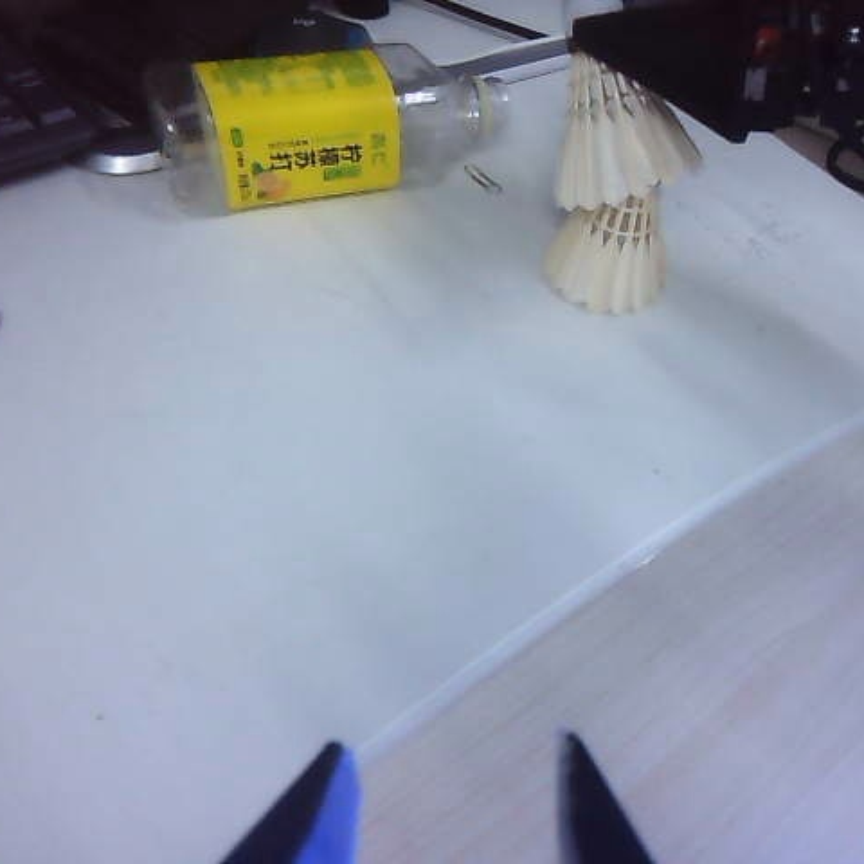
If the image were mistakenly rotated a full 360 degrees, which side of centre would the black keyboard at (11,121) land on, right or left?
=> left
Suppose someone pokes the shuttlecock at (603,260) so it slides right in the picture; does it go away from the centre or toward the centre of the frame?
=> away from the centre
